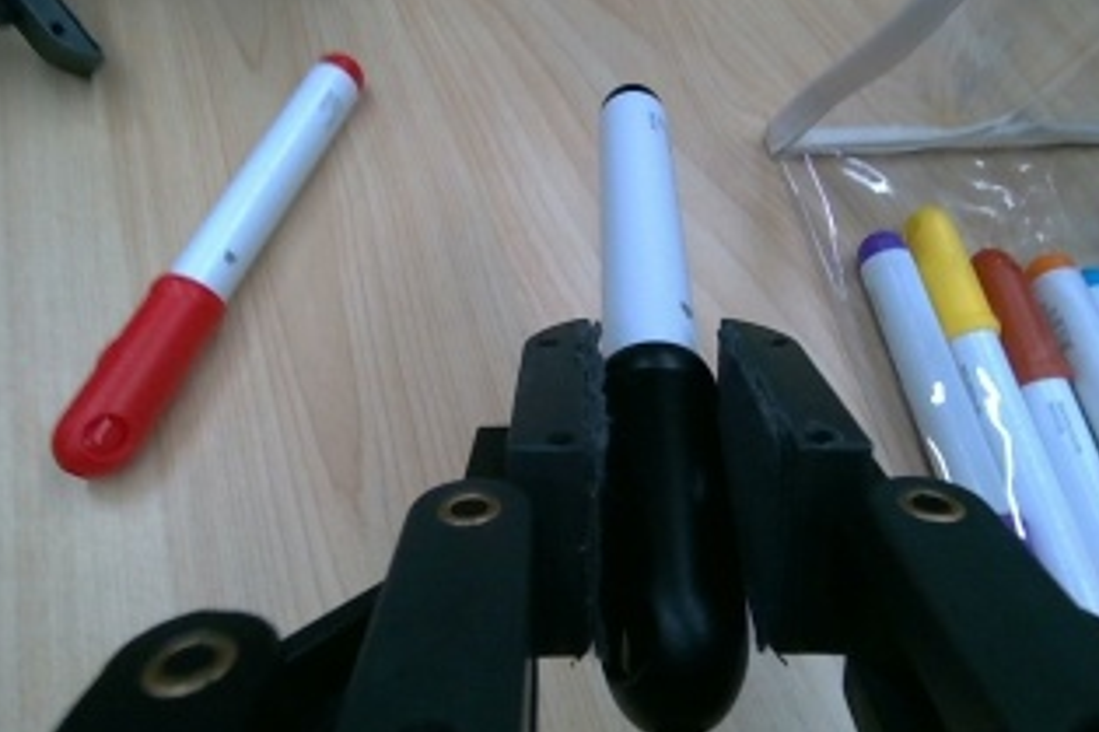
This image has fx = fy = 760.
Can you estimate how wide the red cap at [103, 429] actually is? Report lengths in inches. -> Around 0.7 in
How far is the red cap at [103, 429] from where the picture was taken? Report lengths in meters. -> Around 0.159 m
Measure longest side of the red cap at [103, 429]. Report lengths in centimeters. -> Around 4.7 cm
